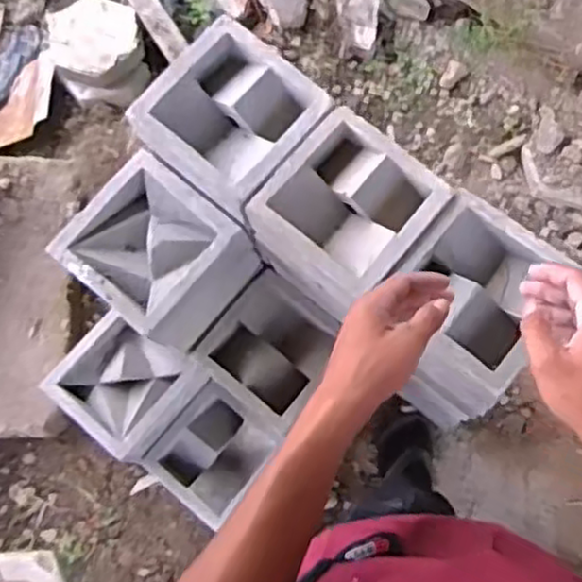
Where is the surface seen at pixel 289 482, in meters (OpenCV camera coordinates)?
(0.001, 0.132, 0.513)

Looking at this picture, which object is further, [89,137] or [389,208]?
[89,137]

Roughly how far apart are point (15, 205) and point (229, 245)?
0.736 m

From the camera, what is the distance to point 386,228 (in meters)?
0.939

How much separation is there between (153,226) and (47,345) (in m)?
0.602

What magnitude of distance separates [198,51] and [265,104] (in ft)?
0.371

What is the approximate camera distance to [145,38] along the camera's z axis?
168.9 cm

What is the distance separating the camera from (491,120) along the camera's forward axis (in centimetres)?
160.9

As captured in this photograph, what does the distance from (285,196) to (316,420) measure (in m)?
0.480

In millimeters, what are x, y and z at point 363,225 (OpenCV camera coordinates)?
(98, -89, 951)

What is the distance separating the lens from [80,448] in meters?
1.591

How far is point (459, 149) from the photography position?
64.06 inches

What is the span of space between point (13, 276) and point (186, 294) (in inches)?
27.81

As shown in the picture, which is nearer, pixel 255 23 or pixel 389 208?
pixel 389 208

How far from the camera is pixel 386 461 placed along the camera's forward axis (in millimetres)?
1519

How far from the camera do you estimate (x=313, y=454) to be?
519mm

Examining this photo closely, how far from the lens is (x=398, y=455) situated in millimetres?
1510

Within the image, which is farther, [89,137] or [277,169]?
[89,137]

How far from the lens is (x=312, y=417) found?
521 mm

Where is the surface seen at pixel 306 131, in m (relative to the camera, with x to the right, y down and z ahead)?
(0.022, -0.214, 0.951)

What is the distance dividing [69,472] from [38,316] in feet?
1.086
